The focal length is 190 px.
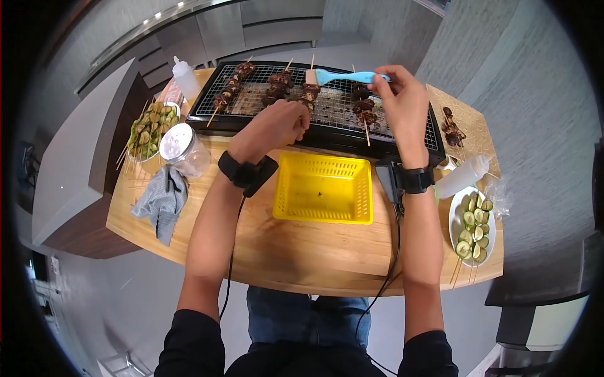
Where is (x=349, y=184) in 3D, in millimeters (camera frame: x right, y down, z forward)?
(74, -4, 372)

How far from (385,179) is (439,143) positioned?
22.4 cm

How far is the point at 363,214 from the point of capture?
1.065 feet

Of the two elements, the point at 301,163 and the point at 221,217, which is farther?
the point at 301,163

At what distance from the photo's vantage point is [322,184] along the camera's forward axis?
369 mm

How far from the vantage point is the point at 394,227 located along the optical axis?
346 mm

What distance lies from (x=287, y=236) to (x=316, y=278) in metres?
0.09

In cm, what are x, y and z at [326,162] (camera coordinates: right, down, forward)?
(2.6, -4.2, 34.0)

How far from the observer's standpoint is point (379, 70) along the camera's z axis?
242mm

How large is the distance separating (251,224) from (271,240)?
0.05 meters

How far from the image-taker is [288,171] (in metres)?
0.36

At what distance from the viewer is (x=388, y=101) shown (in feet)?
0.78

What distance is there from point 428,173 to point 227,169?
10.33 inches

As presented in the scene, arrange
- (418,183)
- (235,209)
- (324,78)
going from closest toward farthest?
(418,183), (235,209), (324,78)

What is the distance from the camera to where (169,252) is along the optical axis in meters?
0.31

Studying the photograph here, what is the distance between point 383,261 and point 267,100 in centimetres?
38.3

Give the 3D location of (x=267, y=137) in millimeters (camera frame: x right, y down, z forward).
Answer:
(-57, -63, 241)

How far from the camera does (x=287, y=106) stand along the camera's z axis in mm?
267

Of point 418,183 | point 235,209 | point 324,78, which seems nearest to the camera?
point 418,183

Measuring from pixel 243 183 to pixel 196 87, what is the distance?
0.33m

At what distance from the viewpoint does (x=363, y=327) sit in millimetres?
414

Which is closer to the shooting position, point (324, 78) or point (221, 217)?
point (221, 217)
